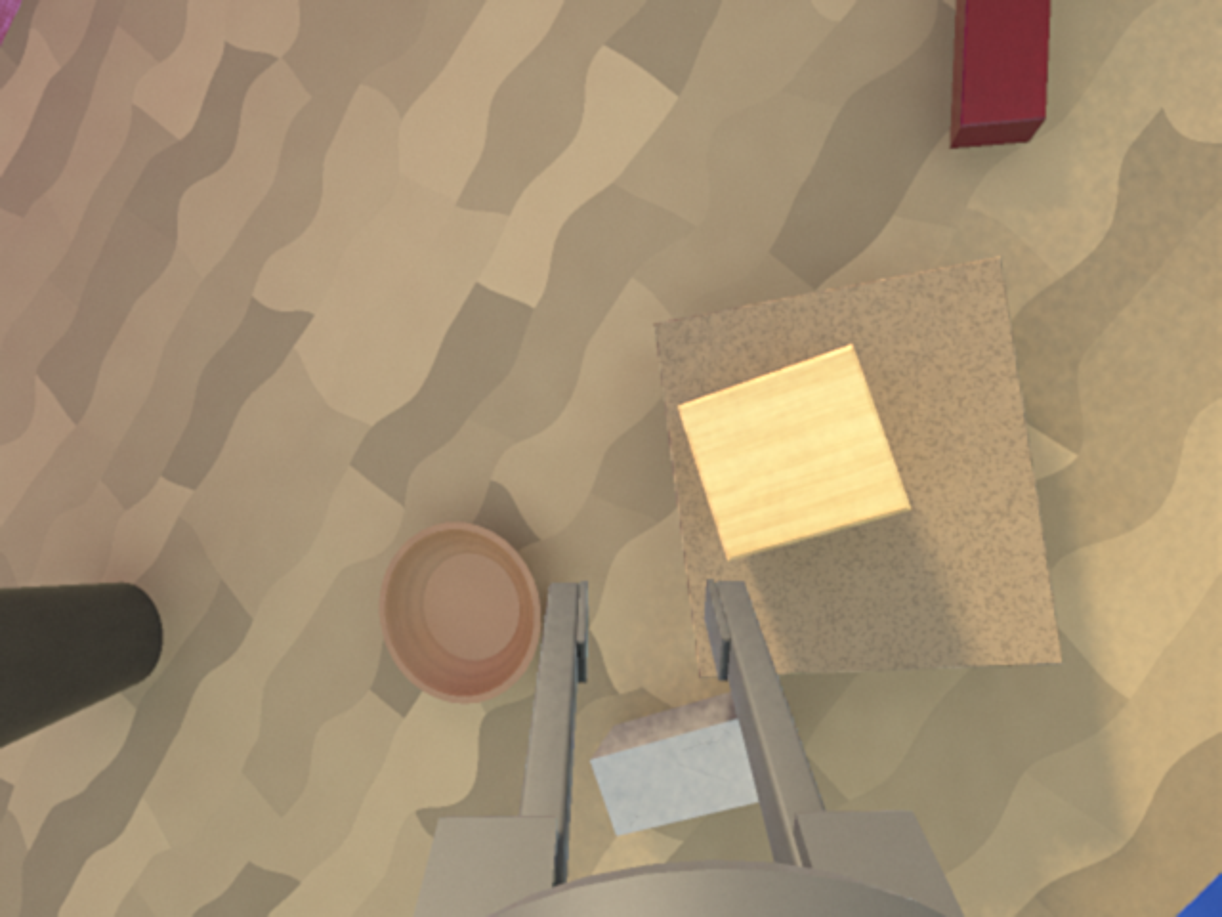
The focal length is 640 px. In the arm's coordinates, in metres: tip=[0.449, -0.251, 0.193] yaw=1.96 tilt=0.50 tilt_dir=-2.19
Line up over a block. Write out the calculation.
Block: pixel (793, 455)
Going straight down, the gripper lands at: (699, 550)
Offset right in the image ≈ 0.037 m
Offset up in the image ≈ 0.037 m
Image right, in the arm's axes = (cos(yaw), sin(yaw)) = (cos(1.96), sin(1.96)) = (-0.379, 0.925)
Image up, in the arm's axes = (-sin(yaw), cos(yaw)) = (-0.925, -0.379)
Move = offset right × image right + offset up × image up = 0.037 × (-0.379, 0.925) + 0.037 × (-0.925, -0.379) = (-0.048, 0.020) m
New position = tip + move = (0.449, -0.251) + (-0.048, 0.020) = (0.401, -0.231) m
Length of the move = √((-0.048)² + 0.020²) = 0.052 m
Already lined up (within 0.02 m)? 0.052 ≥ 0.02, so no
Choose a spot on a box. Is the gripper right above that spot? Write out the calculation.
Box: pixel (948, 457)
Going straight down, the gripper lands at: (699, 550)
Offset right in the image ≈ 0.082 m
Offset up in the image ≈ 0.036 m
Image right, in the arm's axes = (cos(yaw), sin(yaw)) = (cos(1.96), sin(1.96)) = (-0.379, 0.925)
Image up, in the arm's axes = (-sin(yaw), cos(yaw)) = (-0.925, -0.379)
Move = offset right × image right + offset up × image up = 0.082 × (-0.379, 0.925) + 0.036 × (-0.925, -0.379) = (-0.064, 0.062) m
New position = tip + move = (0.449, -0.251) + (-0.064, 0.062) = (0.385, -0.189) m
Length of the move = √((-0.064)² + 0.062²) = 0.089 m
Lined up (within 0.02 m)? 0.089 ≥ 0.02, so no
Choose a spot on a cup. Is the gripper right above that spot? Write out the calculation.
Cup: pixel (71, 650)
Going straight down, the gripper lands at: (699, 550)
Offset right in the image ≈ -0.273 m
Offset up in the image ≈ -0.045 m
Image right, in the arm's axes = (cos(yaw), sin(yaw)) = (cos(1.96), sin(1.96)) = (-0.379, 0.925)
Image up, in the arm's axes = (-sin(yaw), cos(yaw)) = (-0.925, -0.379)
Move = offset right × image right + offset up × image up = -0.273 × (-0.379, 0.925) + (-0.045) × (-0.925, -0.379) = (0.145, -0.235) m
New position = tip + move = (0.449, -0.251) + (0.145, -0.235) = (0.594, -0.486) m
Length of the move = √(0.145² + (-0.235)²) = 0.276 m
Lined up (within 0.02 m)? 0.276 ≥ 0.02, so no
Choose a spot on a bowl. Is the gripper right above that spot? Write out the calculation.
Bowl: pixel (459, 612)
Going straight down, the gripper lands at: (699, 550)
Offset right in the image ≈ -0.106 m
Offset up in the image ≈ -0.029 m
Image right, in the arm's axes = (cos(yaw), sin(yaw)) = (cos(1.96), sin(1.96)) = (-0.379, 0.925)
Image up, in the arm's axes = (-sin(yaw), cos(yaw)) = (-0.925, -0.379)
Move = offset right × image right + offset up × image up = -0.106 × (-0.379, 0.925) + (-0.029) × (-0.925, -0.379) = (0.067, -0.087) m
New position = tip + move = (0.449, -0.251) + (0.067, -0.087) = (0.516, -0.338) m
Length of the move = √(0.067² + (-0.087)²) = 0.110 m
Lined up (within 0.02 m)? 0.110 ≥ 0.02, so no
